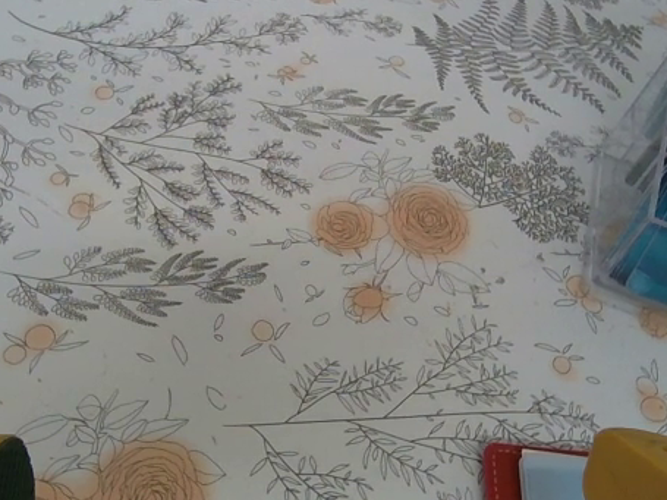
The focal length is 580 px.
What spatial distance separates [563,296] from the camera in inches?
10.97

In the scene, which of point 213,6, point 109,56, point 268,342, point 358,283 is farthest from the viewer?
point 213,6

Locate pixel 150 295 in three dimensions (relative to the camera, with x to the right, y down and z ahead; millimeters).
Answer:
(-78, 19, 241)

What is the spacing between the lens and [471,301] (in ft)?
0.882

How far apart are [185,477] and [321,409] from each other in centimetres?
5.8

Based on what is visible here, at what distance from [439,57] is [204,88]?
13.8 cm

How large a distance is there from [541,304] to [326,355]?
106mm

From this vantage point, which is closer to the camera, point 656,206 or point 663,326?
point 656,206

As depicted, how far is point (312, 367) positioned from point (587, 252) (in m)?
0.150

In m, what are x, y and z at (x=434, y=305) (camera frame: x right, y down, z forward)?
(0.045, 0.025, 0.264)

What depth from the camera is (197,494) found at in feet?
0.688

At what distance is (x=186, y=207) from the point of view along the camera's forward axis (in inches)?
10.38

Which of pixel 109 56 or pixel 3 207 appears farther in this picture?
pixel 109 56

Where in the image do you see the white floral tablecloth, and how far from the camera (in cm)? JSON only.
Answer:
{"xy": [125, 260], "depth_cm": 24.7}

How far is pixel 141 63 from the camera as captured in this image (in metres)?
0.298

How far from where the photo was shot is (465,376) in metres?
0.251

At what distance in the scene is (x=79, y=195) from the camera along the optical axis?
25.6 centimetres

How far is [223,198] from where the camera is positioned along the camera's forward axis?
26.9cm
